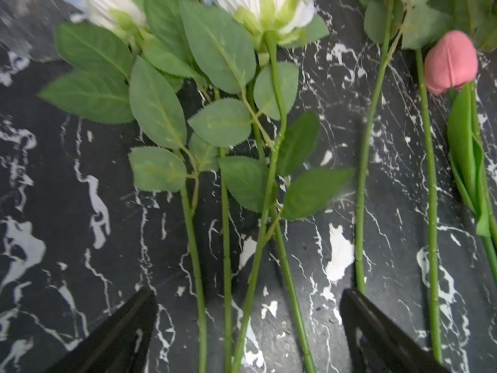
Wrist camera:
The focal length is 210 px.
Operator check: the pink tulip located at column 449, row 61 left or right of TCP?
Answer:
right
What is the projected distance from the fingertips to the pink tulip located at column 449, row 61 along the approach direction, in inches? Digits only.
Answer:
5.4
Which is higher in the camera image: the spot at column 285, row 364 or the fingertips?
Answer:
the fingertips
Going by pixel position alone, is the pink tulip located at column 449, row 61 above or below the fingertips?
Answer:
above
